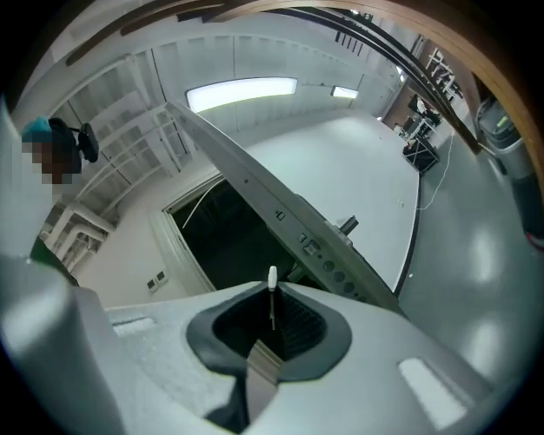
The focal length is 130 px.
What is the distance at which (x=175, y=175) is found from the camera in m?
1.09

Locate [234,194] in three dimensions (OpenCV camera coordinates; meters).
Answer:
(-0.645, -0.386, 2.165)

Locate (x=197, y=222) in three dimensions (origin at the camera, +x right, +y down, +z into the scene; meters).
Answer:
(-1.216, 0.085, 1.974)

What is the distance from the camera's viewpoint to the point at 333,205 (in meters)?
1.18

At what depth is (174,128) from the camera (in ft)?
2.97

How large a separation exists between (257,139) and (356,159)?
54.24 inches

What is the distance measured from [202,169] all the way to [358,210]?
159.8 cm

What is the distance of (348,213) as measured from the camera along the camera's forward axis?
3.805ft

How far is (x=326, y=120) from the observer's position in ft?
6.53

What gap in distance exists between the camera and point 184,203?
106.6 centimetres

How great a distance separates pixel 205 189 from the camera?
1142 millimetres

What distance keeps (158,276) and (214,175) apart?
3.094ft

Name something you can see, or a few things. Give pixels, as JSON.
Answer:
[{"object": "key", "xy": [271, 275]}]

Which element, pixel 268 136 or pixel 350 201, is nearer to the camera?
pixel 350 201

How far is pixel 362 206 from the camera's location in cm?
121.5

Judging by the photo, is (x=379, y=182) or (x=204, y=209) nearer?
(x=379, y=182)

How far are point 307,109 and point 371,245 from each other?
2.46 m
